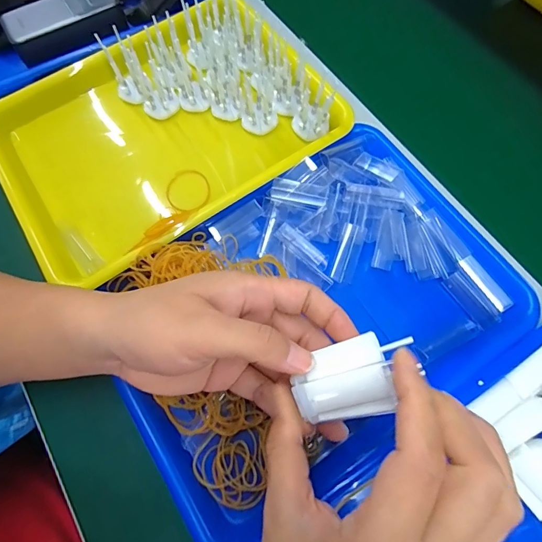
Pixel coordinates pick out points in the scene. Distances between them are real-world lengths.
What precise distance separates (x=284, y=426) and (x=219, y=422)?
0.312ft

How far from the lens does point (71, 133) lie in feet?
1.429

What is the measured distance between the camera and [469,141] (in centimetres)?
64.1

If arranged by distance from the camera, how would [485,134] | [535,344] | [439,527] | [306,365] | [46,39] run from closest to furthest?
[439,527], [306,365], [535,344], [46,39], [485,134]

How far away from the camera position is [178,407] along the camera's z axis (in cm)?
33.5

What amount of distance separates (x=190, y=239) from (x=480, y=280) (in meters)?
0.263

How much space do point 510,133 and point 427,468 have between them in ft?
2.021

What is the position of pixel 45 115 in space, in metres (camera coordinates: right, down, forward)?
(-0.255, -0.177, 0.418)

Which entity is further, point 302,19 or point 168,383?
point 302,19

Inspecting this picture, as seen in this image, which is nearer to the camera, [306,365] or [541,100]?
[306,365]

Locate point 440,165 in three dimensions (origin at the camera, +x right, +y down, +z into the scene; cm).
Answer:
(29.8, -18.8, 68.0)

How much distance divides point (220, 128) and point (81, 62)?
0.568ft

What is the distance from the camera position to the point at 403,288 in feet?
1.201

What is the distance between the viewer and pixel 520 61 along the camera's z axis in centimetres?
55.3

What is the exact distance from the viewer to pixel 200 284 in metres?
0.246

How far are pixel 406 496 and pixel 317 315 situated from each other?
12.0 centimetres

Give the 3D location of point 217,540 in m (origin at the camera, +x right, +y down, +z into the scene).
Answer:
(-0.039, 0.192, 0.297)

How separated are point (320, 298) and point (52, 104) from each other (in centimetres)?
37.6

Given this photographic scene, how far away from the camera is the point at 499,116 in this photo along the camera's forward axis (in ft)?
1.985

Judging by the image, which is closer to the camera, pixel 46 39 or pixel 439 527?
pixel 439 527

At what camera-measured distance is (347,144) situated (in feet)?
1.237

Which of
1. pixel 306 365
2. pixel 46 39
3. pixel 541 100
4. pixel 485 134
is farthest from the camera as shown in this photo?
pixel 485 134

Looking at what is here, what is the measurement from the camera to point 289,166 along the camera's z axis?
0.370 metres
